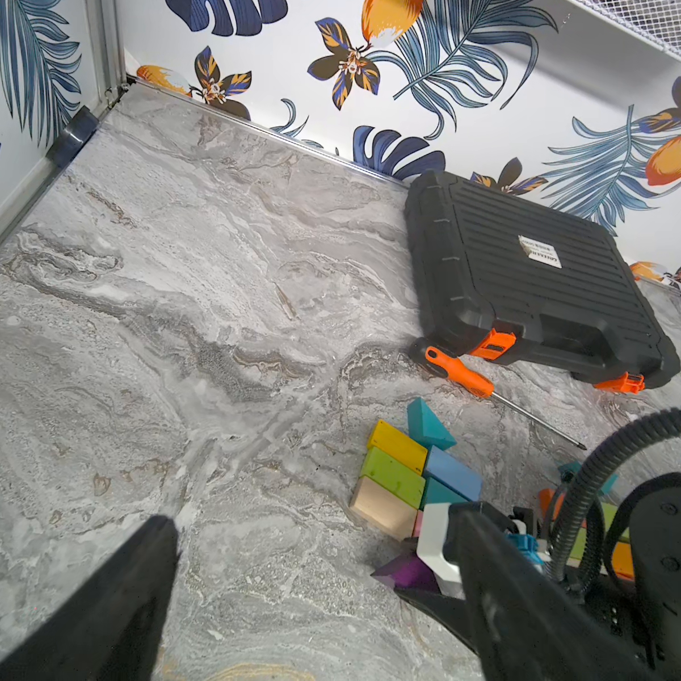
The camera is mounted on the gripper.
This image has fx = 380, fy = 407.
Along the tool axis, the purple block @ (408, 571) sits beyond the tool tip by 13cm.
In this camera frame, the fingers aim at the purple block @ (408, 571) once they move down.
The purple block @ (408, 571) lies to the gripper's right.
